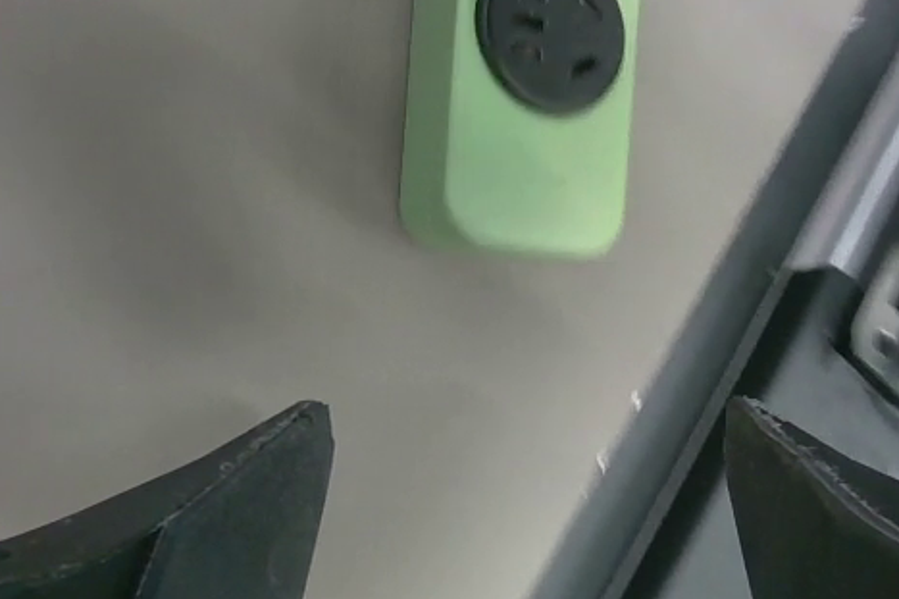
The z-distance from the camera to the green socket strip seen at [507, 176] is 7 in.
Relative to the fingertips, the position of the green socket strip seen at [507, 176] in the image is higher.
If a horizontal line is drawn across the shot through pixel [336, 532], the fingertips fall above it.
